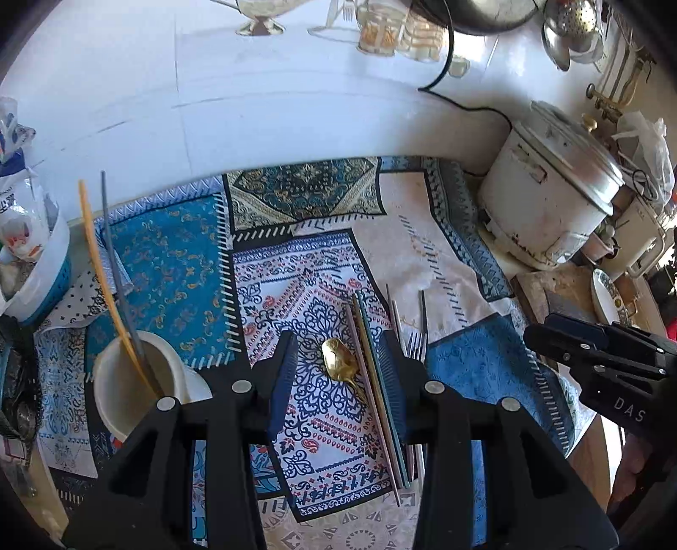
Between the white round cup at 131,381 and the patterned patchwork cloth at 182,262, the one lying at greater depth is the patterned patchwork cloth.
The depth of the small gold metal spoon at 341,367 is 25.4cm.
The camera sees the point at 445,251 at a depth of 39.0cm.
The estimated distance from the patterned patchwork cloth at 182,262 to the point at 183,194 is 9.7cm.
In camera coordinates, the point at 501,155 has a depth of 37.6cm.
